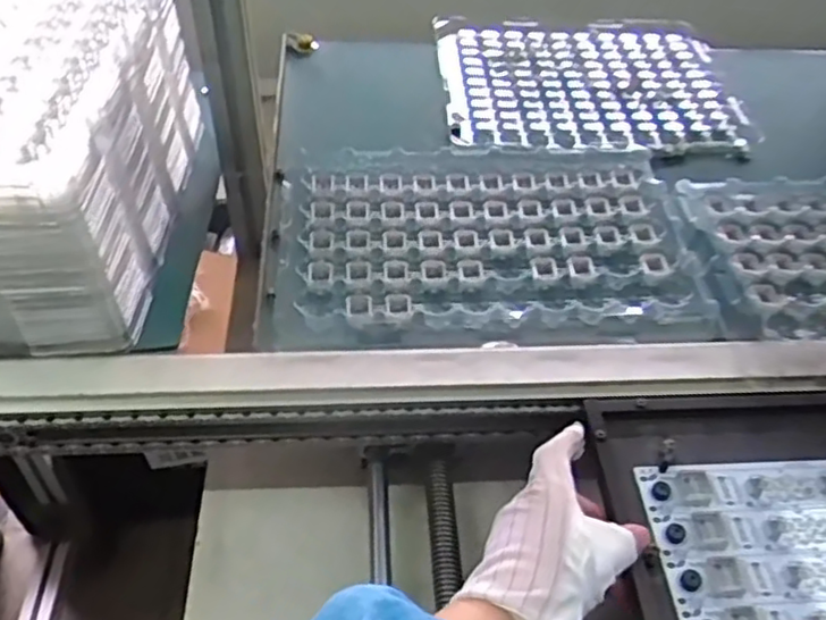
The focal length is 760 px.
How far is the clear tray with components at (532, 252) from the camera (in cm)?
63.5
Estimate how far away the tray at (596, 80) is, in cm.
80.4
